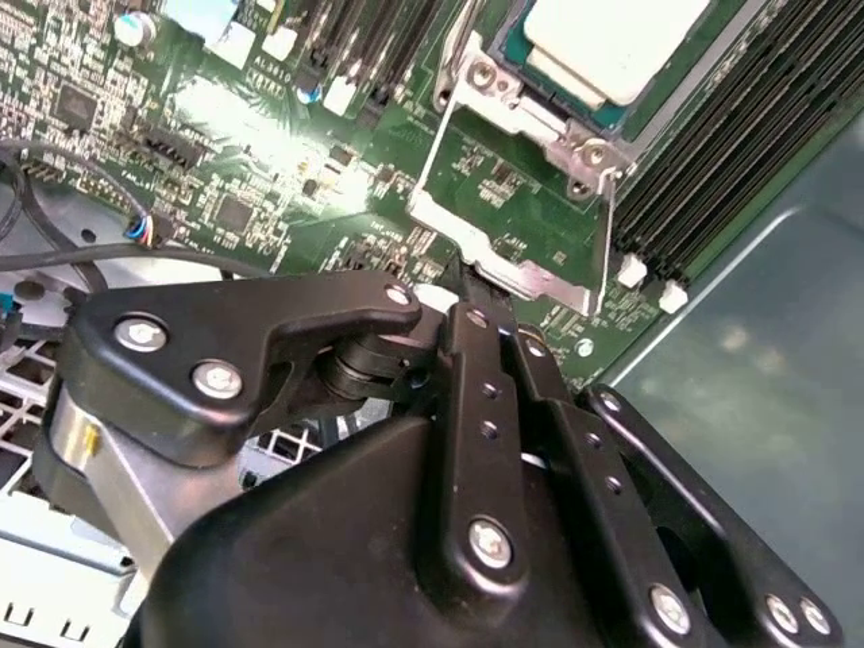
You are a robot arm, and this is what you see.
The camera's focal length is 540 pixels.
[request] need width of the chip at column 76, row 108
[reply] 12 millimetres.
